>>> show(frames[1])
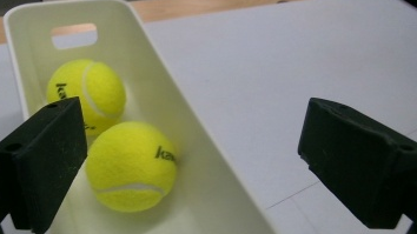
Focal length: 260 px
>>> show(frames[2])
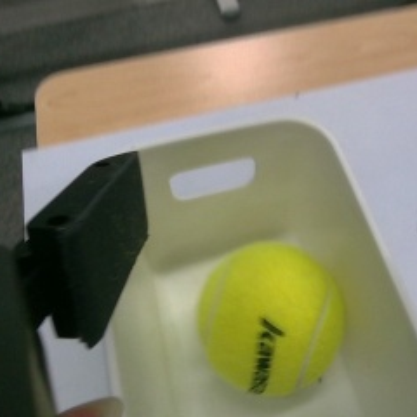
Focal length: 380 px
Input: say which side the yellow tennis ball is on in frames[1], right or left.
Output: Left
